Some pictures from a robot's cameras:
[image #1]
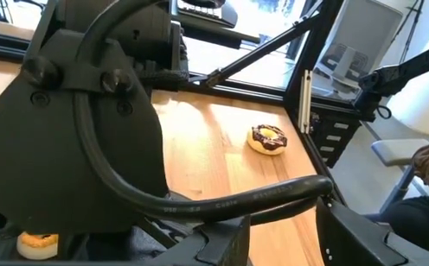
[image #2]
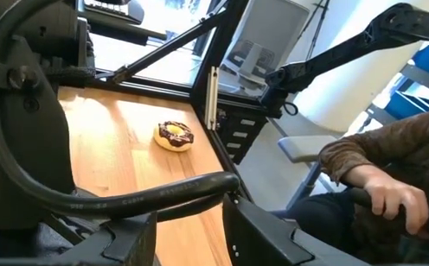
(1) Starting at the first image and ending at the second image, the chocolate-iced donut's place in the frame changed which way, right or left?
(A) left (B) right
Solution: A
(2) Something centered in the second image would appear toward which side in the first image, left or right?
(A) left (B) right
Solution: B
